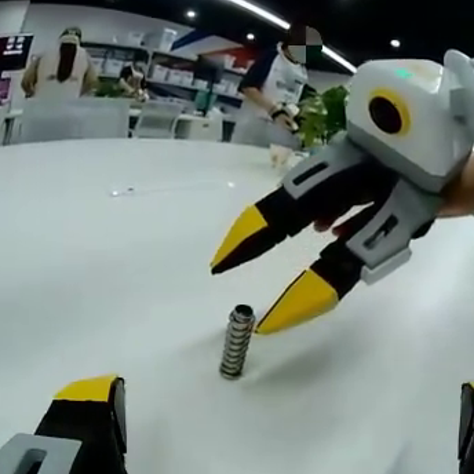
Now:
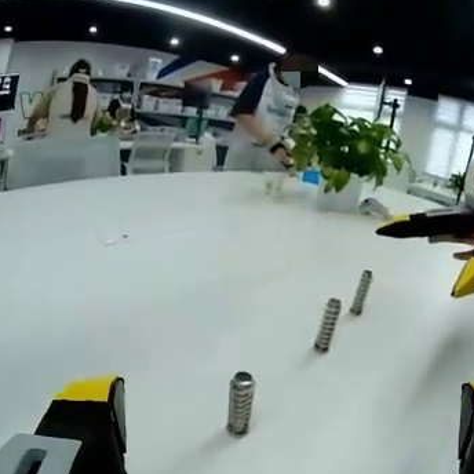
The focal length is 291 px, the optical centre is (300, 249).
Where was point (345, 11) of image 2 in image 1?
[366, 1]
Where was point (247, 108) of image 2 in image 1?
[255, 82]
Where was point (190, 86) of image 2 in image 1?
[203, 59]
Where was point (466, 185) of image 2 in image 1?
moved
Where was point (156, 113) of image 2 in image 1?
[166, 84]
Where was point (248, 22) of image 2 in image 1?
[268, 2]
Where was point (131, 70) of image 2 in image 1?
[145, 40]
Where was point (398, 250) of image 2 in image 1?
hidden
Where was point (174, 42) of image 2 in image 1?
[190, 14]
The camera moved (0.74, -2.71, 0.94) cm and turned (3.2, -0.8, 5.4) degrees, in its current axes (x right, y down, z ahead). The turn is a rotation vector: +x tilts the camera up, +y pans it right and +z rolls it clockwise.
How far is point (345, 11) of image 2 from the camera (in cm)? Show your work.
Same point in image 1: (366, 1)
Lens distortion: too large to triangulate
Depth ~ 284.8 cm
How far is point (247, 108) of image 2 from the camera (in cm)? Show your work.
Same point in image 1: (255, 82)
Lens distortion: too large to triangulate
Depth ~ 129.7 cm
